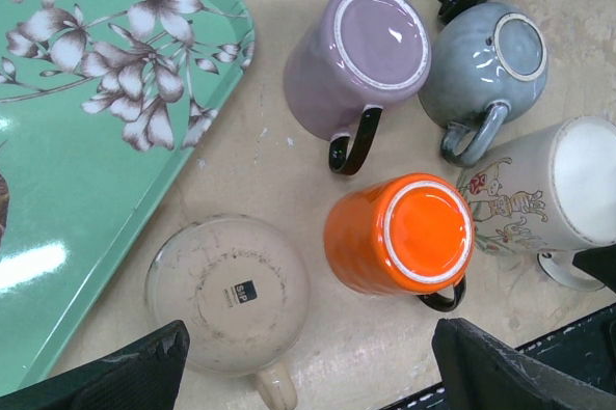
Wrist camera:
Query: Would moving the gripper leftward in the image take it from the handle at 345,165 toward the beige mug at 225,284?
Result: yes
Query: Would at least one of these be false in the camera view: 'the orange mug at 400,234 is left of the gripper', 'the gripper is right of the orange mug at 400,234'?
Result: yes
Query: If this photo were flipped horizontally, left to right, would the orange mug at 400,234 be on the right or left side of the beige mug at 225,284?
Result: left
